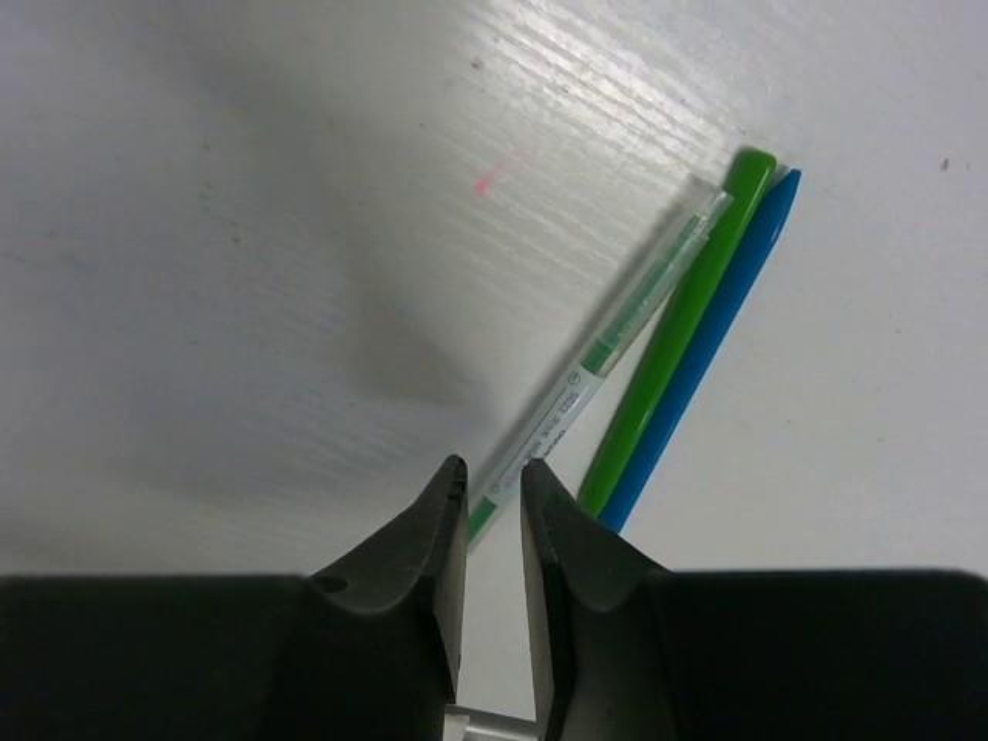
Query: To narrow the gripper's gap from the dark blue pen at <766, 224>, is a move to the left or to the right needed?
Result: right
Query: If the goal is clearance from the green pen at <749, 178>, is the correct sideways move for the gripper right or left?
Result: left
